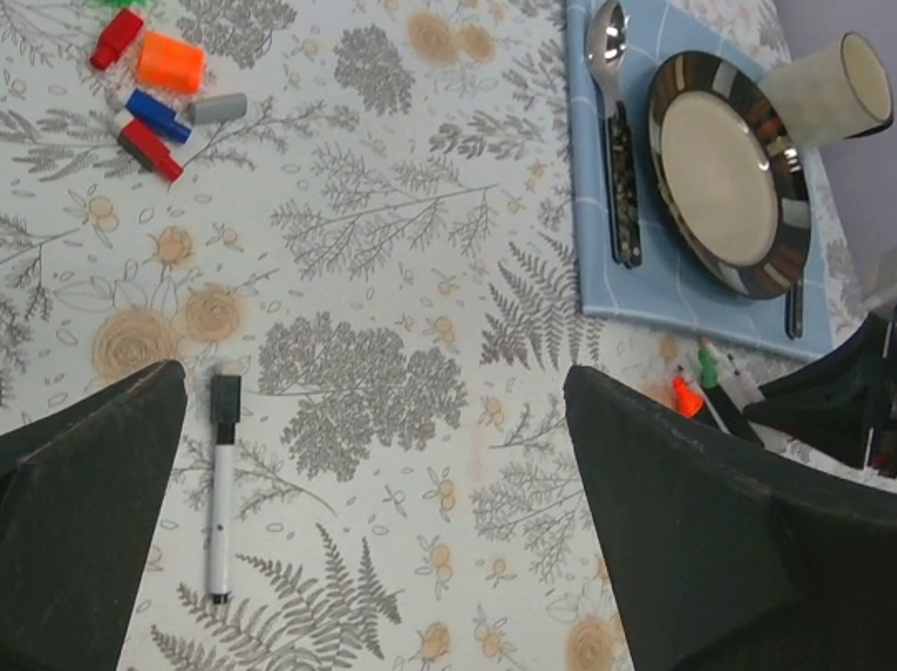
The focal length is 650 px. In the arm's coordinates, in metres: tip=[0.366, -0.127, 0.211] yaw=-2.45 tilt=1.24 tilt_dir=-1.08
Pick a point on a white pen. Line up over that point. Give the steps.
White pen: at (224, 388)
Where the gripper would land: (171, 441)
Error right in the image ≈ 0.020 m
Error up in the image ≈ 0.025 m
Image right, in the arm's axes = (cos(yaw), sin(yaw)) = (cos(-2.45), sin(-2.45)) = (-0.770, -0.638)
Image up, in the arm's axes = (-sin(yaw), cos(yaw)) = (0.638, -0.770)
Move = error right × image right + error up × image up = 0.020 × (-0.770, -0.638) + 0.025 × (0.638, -0.770) = (0.001, -0.032) m
New position = tip + move = (0.366, -0.127) + (0.001, -0.032) = (0.367, -0.159) m
Length of the move = √(0.001² + (-0.032)²) = 0.032 m
Lined up to begin with (within 0.02 m)? 0.032 ≥ 0.02, so no
